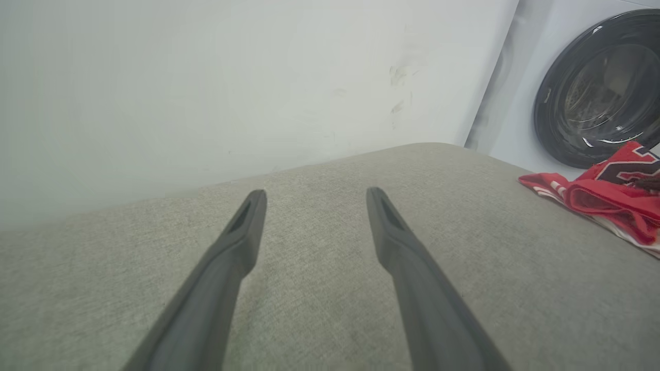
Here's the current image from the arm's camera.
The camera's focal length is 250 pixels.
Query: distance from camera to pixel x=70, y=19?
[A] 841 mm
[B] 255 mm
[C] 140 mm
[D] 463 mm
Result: B
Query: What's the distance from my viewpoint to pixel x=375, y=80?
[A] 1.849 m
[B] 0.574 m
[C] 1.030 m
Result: B
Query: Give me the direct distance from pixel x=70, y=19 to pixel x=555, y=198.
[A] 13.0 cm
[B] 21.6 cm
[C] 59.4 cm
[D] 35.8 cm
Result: C
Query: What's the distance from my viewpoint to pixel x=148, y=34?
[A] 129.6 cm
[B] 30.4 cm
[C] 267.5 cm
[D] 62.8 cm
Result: B
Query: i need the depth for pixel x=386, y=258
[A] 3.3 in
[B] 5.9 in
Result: A
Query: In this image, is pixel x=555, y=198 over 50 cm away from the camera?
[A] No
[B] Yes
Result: A
